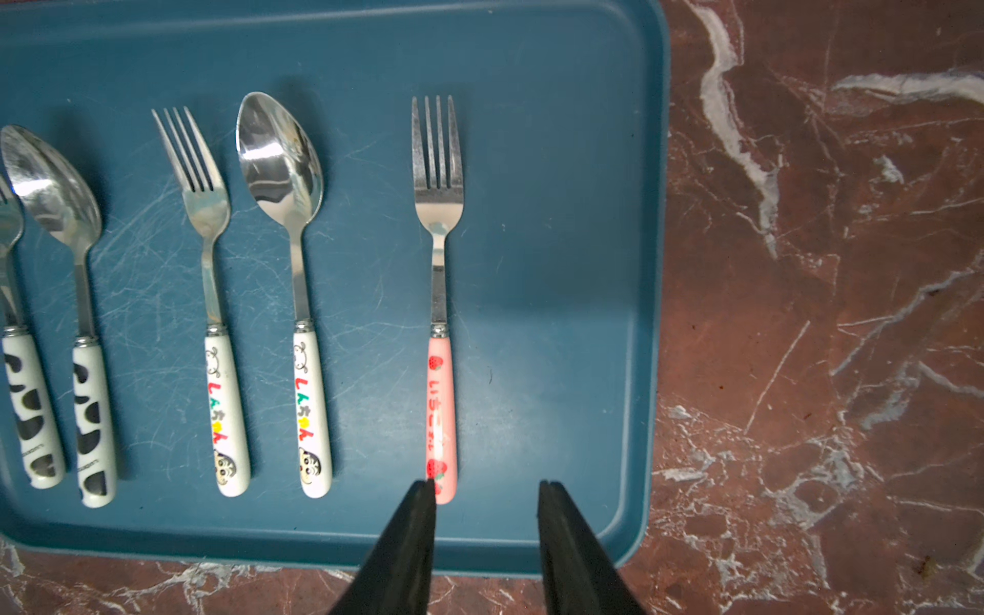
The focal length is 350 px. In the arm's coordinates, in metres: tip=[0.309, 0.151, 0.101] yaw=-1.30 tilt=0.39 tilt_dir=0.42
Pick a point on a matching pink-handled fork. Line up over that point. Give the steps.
Matching pink-handled fork: pixel (441, 372)
Spot straight below the gripper: (496, 395)
Error right in the picture ≈ -0.026 m
Error up in the picture ≈ 0.015 m
Picture right, in the arm's axes = (cos(yaw), sin(yaw)) = (cos(-1.30), sin(-1.30)) = (0.267, -0.964)
Picture up, in the arm's axes = (-sin(yaw), cos(yaw)) = (0.964, 0.267)
Move = error right * picture right + error up * picture up = -0.026 * (0.267, -0.964) + 0.015 * (0.964, 0.267) = (0.008, 0.029) m
New position = tip + move = (0.309, 0.151) + (0.008, 0.029) = (0.317, 0.180) m
Length of the move = sqrt(0.008^2 + 0.029^2) = 0.030 m
Lined up before moving (within 0.02 m)? 0.030 >= 0.02, so no
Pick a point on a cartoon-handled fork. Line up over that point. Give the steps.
Cartoon-handled fork: pixel (216, 298)
Spot straight below the gripper: (496, 395)
Error right in the picture ≈ -0.143 m
Error up in the picture ≈ 0.046 m
Picture right, in the arm's axes = (cos(yaw), sin(yaw)) = (cos(-1.30), sin(-1.30)) = (0.267, -0.964)
Picture up, in the arm's axes = (-sin(yaw), cos(yaw)) = (0.964, 0.267)
Move = error right * picture right + error up * picture up = -0.143 * (0.267, -0.964) + 0.046 * (0.964, 0.267) = (0.006, 0.150) m
New position = tip + move = (0.309, 0.151) + (0.006, 0.150) = (0.315, 0.301) m
Length of the move = sqrt(0.006^2 + 0.150^2) = 0.150 m
Lined up before moving (within 0.02 m)? 0.150 >= 0.02, so no
